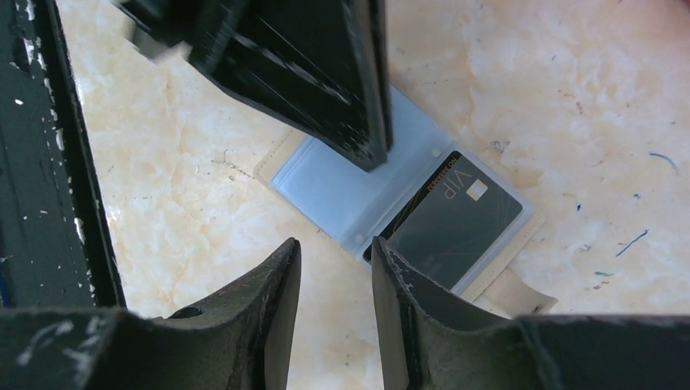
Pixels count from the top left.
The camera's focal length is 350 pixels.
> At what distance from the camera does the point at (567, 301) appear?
About 21.9 cm from the camera.
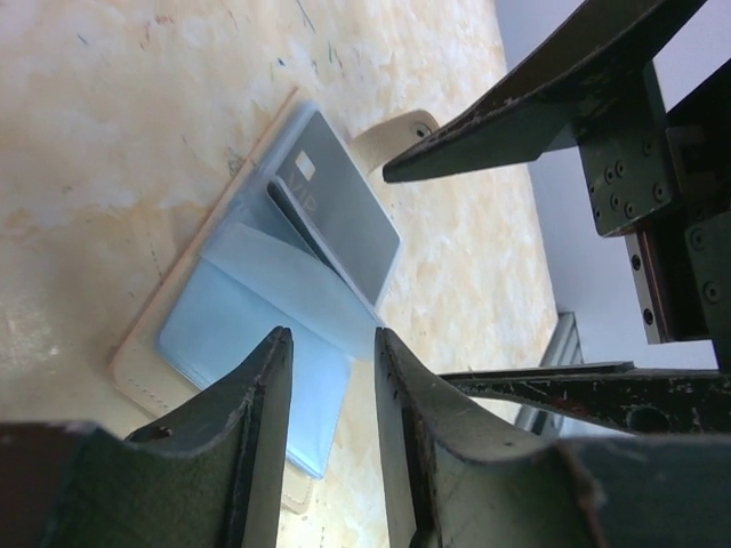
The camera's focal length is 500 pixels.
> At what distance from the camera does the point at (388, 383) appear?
About 10.6 cm from the camera.
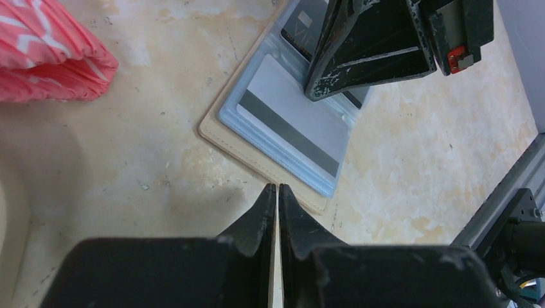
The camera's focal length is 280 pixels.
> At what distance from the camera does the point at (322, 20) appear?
About 21.2 cm from the camera.
